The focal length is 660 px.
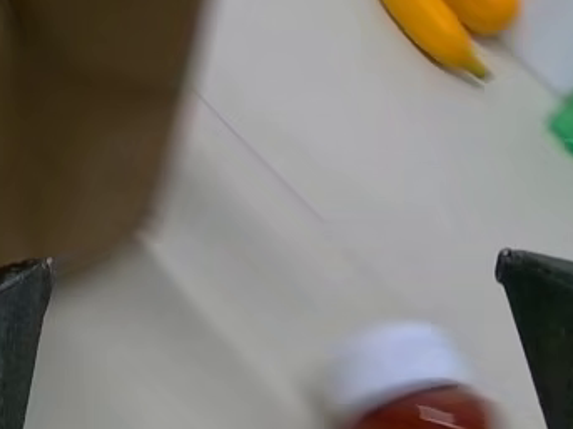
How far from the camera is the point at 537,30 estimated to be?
2.148 ft

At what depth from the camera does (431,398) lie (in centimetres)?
23.4

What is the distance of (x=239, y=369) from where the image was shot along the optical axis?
268 millimetres

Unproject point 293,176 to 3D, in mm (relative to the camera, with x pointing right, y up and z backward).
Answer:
(3, 22, -375)

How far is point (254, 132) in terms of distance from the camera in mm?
380

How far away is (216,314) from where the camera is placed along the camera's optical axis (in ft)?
0.920

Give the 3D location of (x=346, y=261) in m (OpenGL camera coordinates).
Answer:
(0.031, -0.025, -0.356)

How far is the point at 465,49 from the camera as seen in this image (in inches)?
22.11

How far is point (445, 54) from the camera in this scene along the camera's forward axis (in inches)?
22.00

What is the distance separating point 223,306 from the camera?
0.286 metres

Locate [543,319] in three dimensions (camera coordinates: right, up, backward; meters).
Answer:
(0.035, -0.014, -0.094)

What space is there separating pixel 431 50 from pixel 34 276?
0.516 m

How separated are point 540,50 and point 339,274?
425 millimetres

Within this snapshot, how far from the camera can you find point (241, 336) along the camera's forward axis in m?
0.280

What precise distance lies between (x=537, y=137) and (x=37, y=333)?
1.860ft

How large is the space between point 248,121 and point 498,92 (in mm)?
313

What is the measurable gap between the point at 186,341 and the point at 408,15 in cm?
39.7
